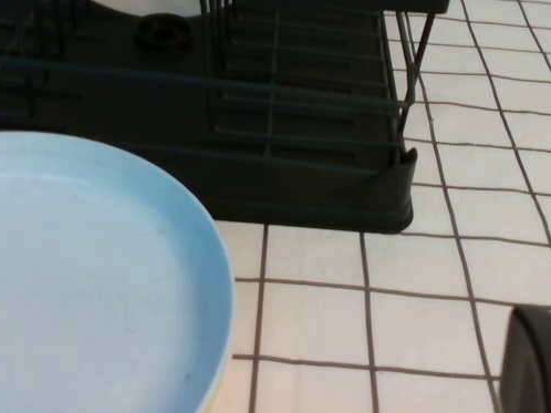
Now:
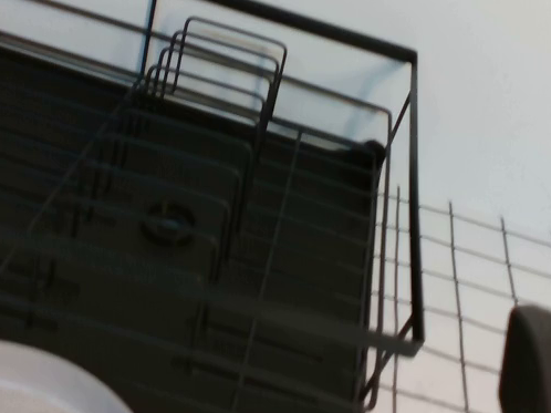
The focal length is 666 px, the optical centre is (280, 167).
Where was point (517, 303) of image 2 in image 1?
[546, 56]
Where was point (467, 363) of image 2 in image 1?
[505, 111]
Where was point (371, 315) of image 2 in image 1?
[395, 84]
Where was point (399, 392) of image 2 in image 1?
[440, 143]
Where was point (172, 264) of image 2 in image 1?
[173, 66]
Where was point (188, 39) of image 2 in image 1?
out of view
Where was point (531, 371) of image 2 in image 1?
on the gripper
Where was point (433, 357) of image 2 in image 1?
[469, 110]
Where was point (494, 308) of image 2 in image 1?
[523, 63]
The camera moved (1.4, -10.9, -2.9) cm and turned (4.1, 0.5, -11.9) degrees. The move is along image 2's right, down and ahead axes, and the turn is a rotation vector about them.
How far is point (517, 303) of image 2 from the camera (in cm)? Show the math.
Same point in image 1: (546, 56)
Lens distortion: small
With the camera's turn undone = (546, 56) rotated by (-4.1, -0.5, 11.9) degrees = (550, 160)
Shift in y = 160 - 303 = -143 px
Pixels from centre = 160 - 167 = -7 px
Depth = (focal length × move down - pixels from centre × move ahead) / shift = (666 × (-10.9) - (-7) × (-2.9)) / (-143) = (-7259.4 - 20.3) / (-143) = -7279.7 / (-143) = 50.9 cm
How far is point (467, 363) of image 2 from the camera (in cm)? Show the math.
Same point in image 1: (505, 111)
Lens distortion: small
With the camera's turn undone = (505, 111) rotated by (-4.1, -0.5, 11.9) degrees = (500, 205)
Shift in y = 205 - 363 = -158 px
Pixels from centre = 205 - 167 = 38 px
Depth = (focal length × move down - pixels from centre × move ahead) / shift = (666 × (-10.9) - 38 × (-2.9)) / (-158) = (-7259.4 - (-110.2)) / (-158) = -7149.2 / (-158) = 45.2 cm
